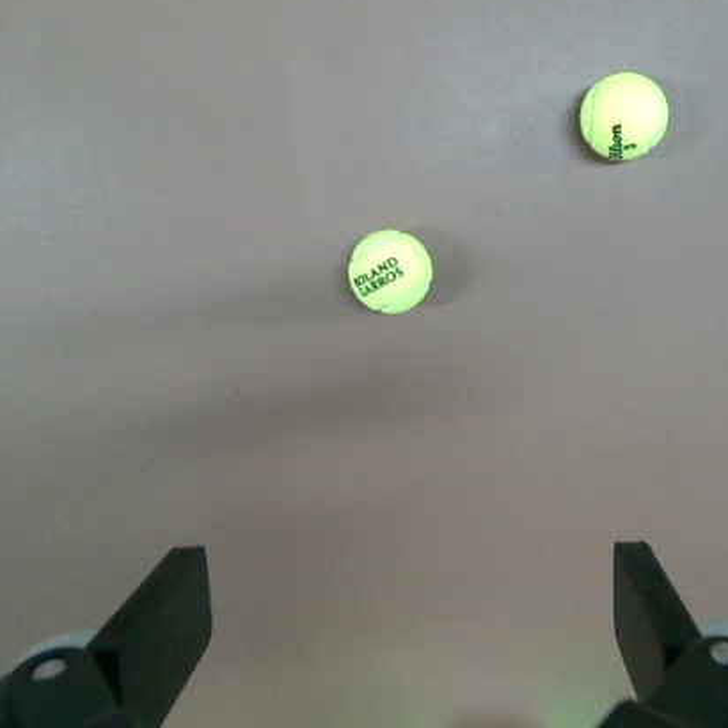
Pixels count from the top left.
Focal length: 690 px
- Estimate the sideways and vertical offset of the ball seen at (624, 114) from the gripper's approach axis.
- right by 14.1 centimetres / up by 16.2 centimetres
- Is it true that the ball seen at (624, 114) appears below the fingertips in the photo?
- no
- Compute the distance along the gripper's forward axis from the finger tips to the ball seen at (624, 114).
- 37.8 centimetres
